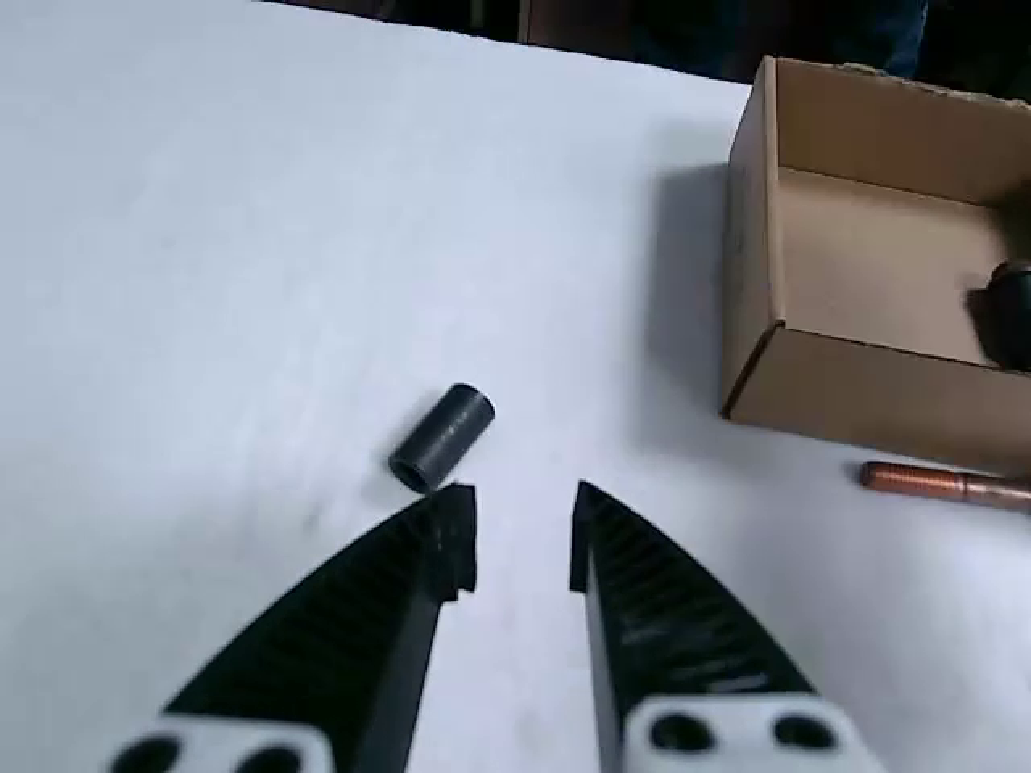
Operator: Sanity check: how long is the loose sleeve seen at (438, 437) really (centimetres)?
Robot: About 3.8 cm.
Operator: Would a ruler show the loose sleeve seen at (438, 437) as wider than 2.9 cm? Answer yes or no.
Robot: No.
Operator: Where along the depth axis is the loose sleeve seen at (438, 437), counting from the camera (centimetres)?
Robot: About 22.4 cm.
